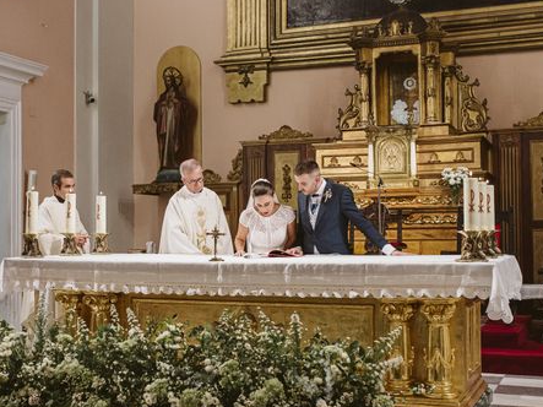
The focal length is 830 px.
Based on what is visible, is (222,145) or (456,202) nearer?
(456,202)

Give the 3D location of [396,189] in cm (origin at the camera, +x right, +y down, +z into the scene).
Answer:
(150, -17, 1008)

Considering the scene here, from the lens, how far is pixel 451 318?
4962mm

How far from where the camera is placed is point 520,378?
22.8 ft

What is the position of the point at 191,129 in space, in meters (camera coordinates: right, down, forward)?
(-1.19, -1.11, 12.37)

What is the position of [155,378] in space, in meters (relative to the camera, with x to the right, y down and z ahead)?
(-0.53, 0.80, 3.78)

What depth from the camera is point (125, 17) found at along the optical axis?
1272 centimetres

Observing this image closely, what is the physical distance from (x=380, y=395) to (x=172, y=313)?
2.47 m

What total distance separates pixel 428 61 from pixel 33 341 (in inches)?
289

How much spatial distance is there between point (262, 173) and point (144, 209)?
2167 millimetres

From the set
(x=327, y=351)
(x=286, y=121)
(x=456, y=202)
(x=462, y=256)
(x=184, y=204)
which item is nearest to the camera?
(x=327, y=351)

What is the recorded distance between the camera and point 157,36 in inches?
501

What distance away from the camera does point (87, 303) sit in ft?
19.1

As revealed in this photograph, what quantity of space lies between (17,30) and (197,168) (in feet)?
17.0

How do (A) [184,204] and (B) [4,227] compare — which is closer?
(A) [184,204]

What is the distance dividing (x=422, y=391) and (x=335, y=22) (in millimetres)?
7709

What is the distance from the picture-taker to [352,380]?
3.53m

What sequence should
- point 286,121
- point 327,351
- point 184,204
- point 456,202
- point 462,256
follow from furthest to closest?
point 286,121
point 456,202
point 184,204
point 462,256
point 327,351

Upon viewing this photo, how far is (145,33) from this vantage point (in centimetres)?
1281

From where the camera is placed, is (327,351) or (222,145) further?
(222,145)

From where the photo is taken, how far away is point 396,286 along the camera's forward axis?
473cm

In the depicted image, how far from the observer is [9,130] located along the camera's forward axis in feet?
34.0

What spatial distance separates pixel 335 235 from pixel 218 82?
667cm
